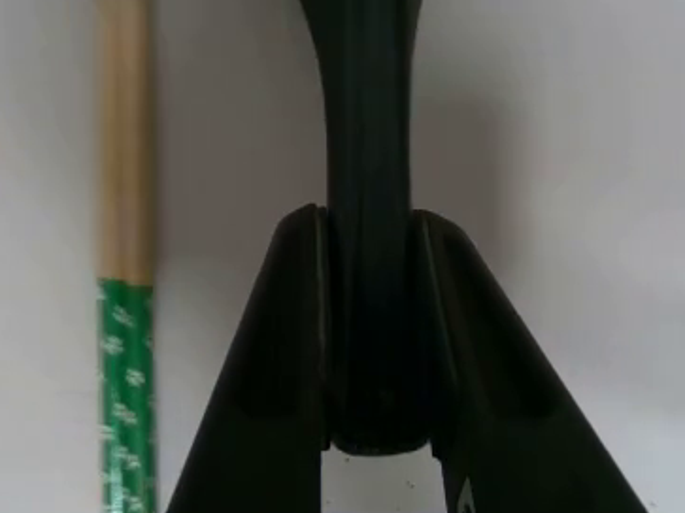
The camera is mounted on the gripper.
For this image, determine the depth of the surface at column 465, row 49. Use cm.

14.1 centimeters

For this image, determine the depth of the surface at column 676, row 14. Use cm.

13.8 centimeters

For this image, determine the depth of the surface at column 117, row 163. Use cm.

14.8 centimeters

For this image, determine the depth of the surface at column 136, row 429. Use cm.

16.2 centimeters

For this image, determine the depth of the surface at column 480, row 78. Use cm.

14.2 centimeters

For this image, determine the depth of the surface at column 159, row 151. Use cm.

15.0 centimeters

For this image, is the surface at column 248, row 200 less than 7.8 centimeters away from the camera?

nope

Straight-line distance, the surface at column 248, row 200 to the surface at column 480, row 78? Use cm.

6.2 centimeters

